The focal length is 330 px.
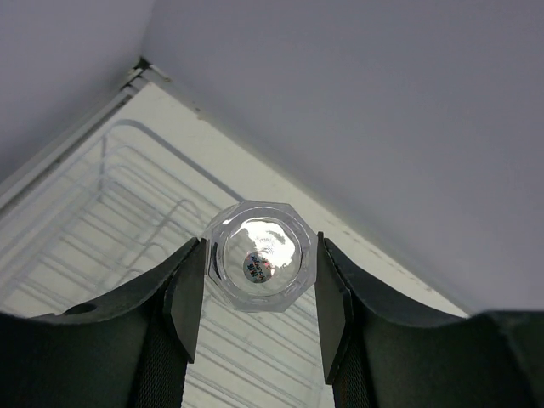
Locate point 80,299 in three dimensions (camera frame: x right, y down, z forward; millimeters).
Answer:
(-201, 95, 335)

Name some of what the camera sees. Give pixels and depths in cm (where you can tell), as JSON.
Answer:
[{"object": "clear glass cup", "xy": [259, 266]}, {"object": "dish rack", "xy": [93, 225], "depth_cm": 37.3}]

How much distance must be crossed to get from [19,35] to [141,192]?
0.202 m

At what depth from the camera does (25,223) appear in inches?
13.33

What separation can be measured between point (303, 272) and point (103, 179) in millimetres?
352

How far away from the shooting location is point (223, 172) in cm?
51.4

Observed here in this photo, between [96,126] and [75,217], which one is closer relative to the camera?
[75,217]

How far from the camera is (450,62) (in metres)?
0.401

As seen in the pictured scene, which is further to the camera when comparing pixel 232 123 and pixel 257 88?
pixel 232 123

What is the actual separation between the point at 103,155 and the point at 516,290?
0.791m

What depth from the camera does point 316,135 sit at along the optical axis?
53.6cm

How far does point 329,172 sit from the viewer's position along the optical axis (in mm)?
585

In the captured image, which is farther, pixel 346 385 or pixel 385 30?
pixel 385 30

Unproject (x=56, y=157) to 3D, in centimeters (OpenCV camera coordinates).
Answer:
(-26.9, -6.0, 39.9)

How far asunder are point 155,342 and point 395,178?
1.716 ft

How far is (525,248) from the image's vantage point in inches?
22.94

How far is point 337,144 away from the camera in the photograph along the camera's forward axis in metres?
0.535

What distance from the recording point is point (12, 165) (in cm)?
36.5
